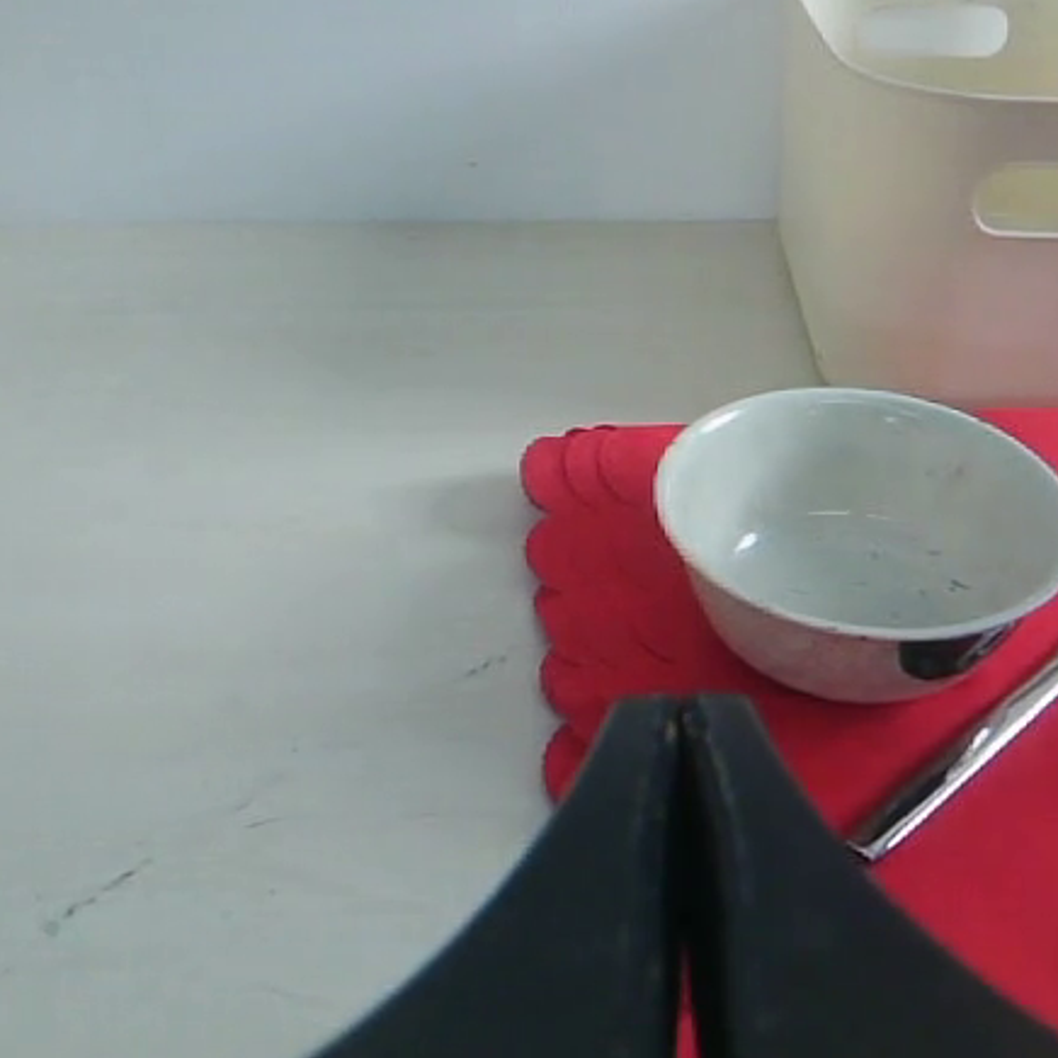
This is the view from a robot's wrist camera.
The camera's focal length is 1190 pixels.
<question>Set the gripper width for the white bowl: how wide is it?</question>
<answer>112 mm</answer>
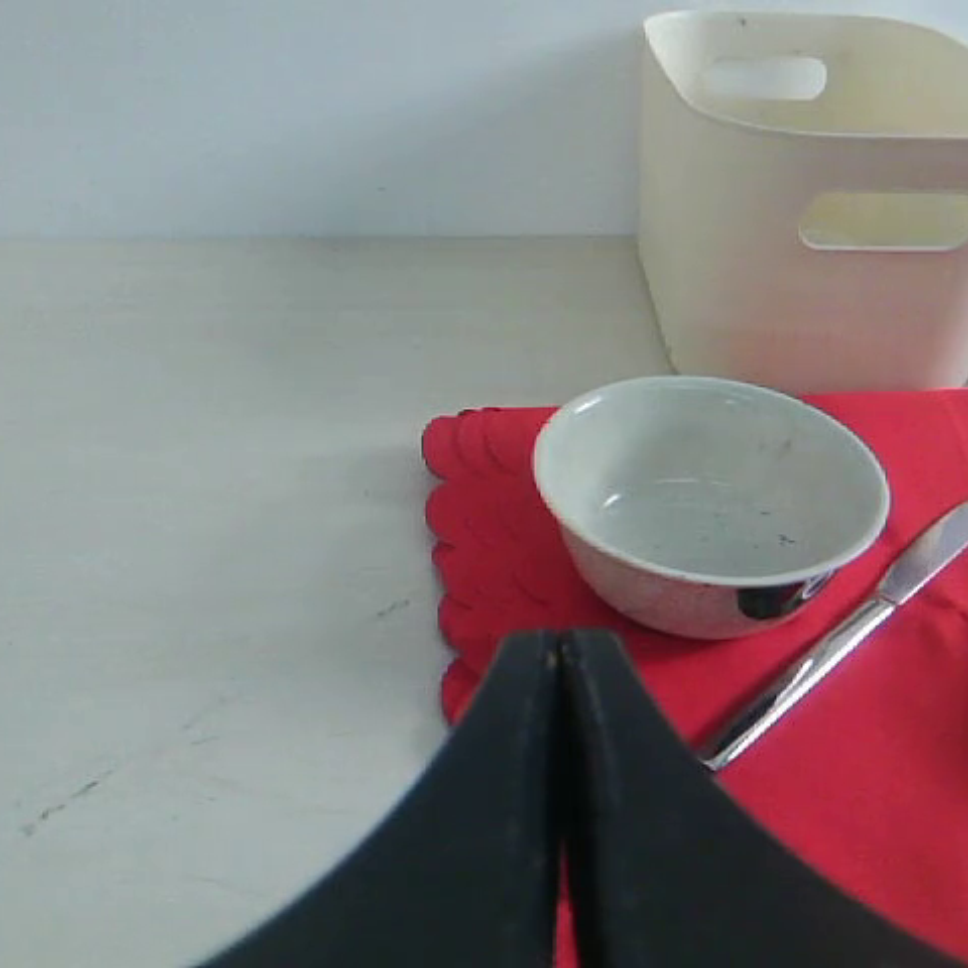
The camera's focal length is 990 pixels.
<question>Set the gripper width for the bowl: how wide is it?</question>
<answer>110 mm</answer>
